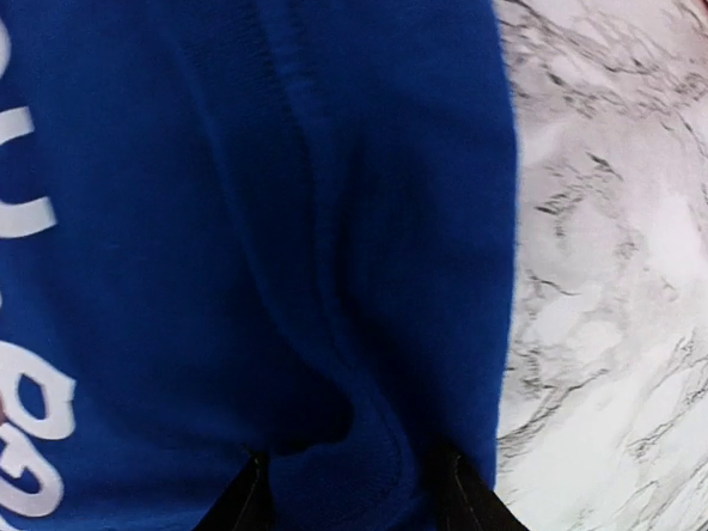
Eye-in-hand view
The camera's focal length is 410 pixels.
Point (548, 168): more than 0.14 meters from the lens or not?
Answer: No.
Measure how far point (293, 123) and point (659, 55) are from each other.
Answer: 0.13 meters.
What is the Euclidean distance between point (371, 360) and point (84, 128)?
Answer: 0.09 meters.
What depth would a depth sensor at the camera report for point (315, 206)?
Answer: 0.09 meters.
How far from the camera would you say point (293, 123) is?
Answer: 0.08 meters.
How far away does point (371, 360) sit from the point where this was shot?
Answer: 0.09 meters.
